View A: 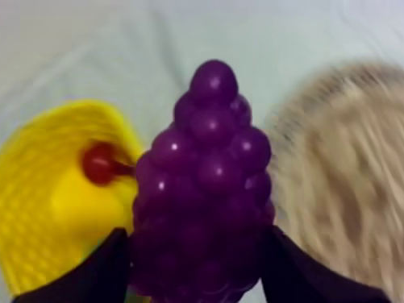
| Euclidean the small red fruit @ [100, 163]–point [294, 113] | 23.3 cm |
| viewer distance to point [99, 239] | 36.1 cm |
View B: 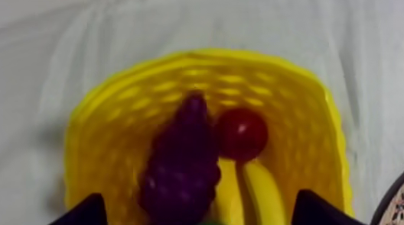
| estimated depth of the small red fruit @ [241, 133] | 26.6 cm |
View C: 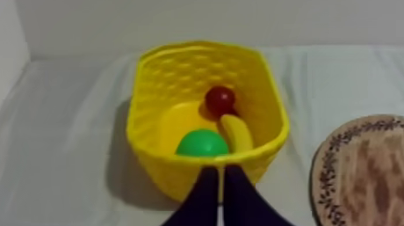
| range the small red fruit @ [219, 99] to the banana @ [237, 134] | 7.6 cm |
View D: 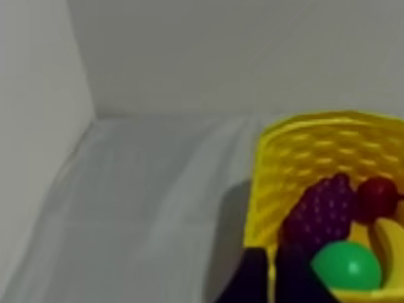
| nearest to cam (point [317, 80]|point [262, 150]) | Point [262, 150] |
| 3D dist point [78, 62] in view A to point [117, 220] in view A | 23.9 cm |
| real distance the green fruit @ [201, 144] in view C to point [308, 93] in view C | 25.5 cm |
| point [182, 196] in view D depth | 58.8 cm |
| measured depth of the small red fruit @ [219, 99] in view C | 53.0 cm |
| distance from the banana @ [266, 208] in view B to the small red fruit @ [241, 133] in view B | 7.2 cm |
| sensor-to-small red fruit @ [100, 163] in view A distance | 34.5 cm |
